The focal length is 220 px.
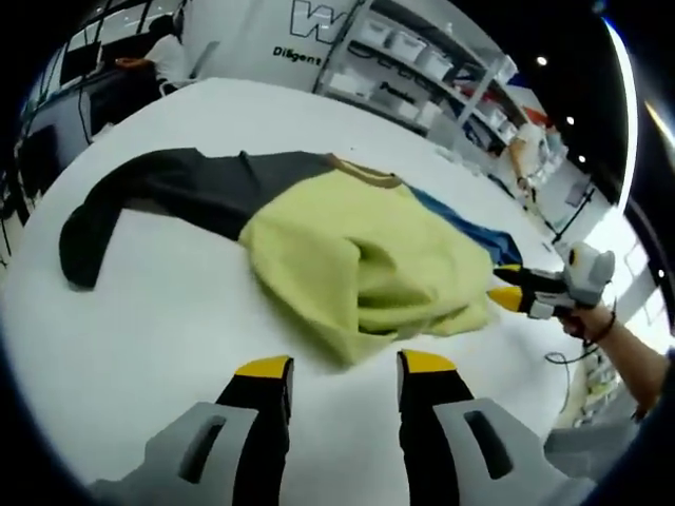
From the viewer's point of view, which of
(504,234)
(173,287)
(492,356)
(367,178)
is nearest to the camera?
(173,287)

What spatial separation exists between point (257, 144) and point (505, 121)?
10.680 ft

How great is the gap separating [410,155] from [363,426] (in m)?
0.631

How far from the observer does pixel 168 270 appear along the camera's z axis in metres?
0.124

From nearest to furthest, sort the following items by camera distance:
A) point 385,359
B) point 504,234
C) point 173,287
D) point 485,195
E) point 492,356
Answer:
point 173,287, point 385,359, point 492,356, point 504,234, point 485,195

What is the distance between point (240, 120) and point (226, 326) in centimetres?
37.3

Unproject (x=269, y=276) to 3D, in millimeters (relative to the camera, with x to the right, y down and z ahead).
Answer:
(-52, 17, 153)

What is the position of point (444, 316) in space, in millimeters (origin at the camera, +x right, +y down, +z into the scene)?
(99, 62, 194)

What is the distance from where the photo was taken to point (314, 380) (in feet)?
0.398

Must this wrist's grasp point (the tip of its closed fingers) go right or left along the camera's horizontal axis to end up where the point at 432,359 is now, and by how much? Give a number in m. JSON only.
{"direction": "right", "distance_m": 0.044}

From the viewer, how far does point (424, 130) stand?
1947mm

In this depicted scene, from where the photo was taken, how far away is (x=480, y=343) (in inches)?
7.65

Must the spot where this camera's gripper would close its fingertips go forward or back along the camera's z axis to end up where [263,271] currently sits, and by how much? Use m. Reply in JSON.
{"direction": "forward", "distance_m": 0.029}

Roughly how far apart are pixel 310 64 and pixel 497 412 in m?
2.684

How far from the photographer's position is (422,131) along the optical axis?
2.151 metres

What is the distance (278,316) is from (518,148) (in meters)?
1.935

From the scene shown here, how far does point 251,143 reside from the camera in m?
0.280

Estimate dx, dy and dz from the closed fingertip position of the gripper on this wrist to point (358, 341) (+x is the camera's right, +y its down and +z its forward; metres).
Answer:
(0.012, 0.004, 0.006)

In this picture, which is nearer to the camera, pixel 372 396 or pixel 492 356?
pixel 372 396

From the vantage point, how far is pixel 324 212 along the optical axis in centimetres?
22.7

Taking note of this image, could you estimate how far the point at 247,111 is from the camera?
376 mm

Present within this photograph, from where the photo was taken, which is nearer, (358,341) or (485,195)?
(358,341)

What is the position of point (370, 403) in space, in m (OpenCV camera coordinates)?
(0.019, 0.098, 0.121)

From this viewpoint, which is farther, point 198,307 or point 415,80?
point 415,80

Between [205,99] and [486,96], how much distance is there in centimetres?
353.7

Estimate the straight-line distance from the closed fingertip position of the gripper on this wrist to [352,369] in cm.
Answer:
3.1

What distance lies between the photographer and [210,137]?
0.843ft
